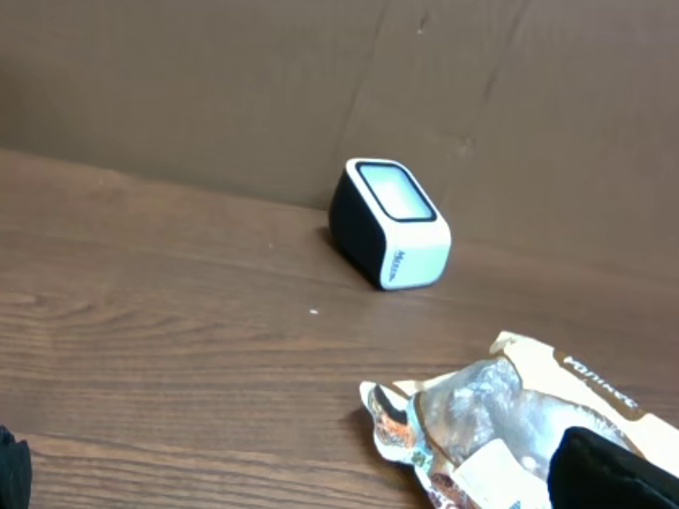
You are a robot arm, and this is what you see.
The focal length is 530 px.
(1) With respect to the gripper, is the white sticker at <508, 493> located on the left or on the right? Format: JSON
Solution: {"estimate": "right"}
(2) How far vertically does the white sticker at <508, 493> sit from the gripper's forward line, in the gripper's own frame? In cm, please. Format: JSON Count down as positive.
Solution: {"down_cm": 16.3}
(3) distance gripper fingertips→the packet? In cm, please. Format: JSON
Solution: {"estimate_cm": 26.9}
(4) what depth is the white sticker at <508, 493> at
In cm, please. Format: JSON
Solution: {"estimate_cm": 28.5}
